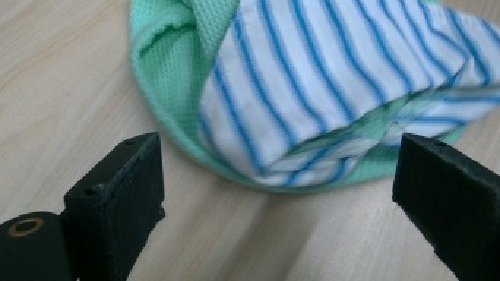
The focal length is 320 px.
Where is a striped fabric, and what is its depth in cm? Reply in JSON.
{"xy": [348, 62], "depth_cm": 13.4}
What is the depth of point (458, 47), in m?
0.140
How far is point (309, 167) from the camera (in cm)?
13.0
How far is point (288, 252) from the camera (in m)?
0.132
